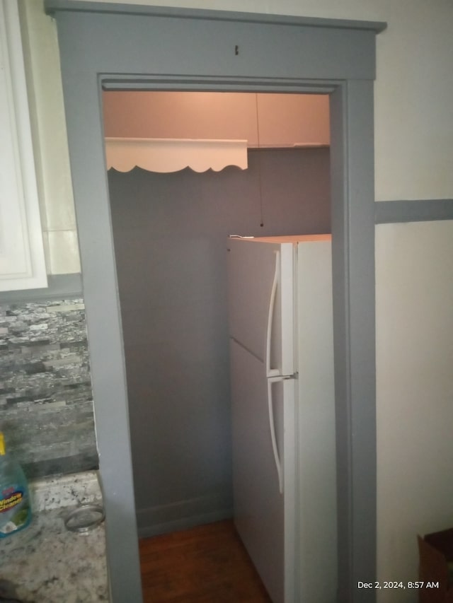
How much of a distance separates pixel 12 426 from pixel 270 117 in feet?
6.29

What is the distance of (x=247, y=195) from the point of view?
247cm

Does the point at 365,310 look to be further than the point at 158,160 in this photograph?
No

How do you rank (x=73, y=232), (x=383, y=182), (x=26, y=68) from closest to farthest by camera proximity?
(x=26, y=68), (x=73, y=232), (x=383, y=182)

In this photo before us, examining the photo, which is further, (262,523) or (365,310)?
(262,523)

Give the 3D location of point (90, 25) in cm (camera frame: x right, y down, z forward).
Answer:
(-35, -70, 117)

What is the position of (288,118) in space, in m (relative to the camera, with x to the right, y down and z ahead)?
(0.33, -0.97, 2.44)

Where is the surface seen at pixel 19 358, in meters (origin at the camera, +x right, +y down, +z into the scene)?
(-0.60, 0.17, 1.33)

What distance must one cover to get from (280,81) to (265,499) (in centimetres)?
165

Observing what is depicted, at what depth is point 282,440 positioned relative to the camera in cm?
178

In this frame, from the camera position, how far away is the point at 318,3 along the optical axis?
135 centimetres

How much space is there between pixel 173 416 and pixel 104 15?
1.91 m

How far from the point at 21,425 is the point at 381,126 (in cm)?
145

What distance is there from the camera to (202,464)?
260 cm

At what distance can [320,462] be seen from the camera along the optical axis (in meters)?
1.78

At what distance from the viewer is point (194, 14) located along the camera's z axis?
1.23 m

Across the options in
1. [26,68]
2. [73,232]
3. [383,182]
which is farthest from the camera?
[383,182]

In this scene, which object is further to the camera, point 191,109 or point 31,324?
point 191,109

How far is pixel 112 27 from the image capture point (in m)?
1.19

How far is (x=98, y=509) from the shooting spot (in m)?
1.32

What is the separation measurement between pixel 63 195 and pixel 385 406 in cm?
126

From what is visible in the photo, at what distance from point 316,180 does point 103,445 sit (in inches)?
73.9

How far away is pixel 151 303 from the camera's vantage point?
94.0 inches
